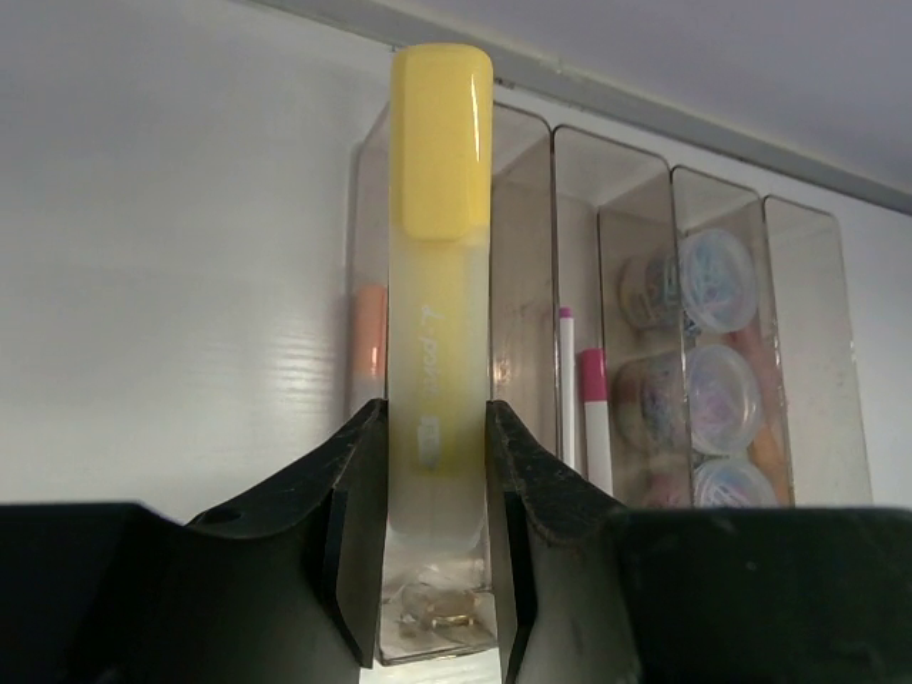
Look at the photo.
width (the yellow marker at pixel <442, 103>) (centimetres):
2.3
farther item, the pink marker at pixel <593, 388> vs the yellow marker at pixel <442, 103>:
pink marker
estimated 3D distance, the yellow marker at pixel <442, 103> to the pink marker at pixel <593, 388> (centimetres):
21.8
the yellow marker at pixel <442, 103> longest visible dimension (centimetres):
11.5
